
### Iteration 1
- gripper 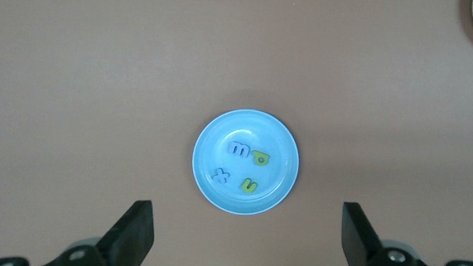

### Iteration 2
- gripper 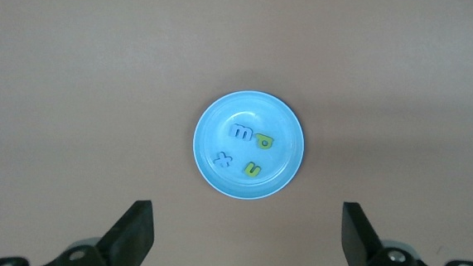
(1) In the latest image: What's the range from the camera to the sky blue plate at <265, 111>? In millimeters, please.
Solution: Depth: 598mm.
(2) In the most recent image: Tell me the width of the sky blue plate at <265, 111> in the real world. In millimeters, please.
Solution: Around 201mm across.
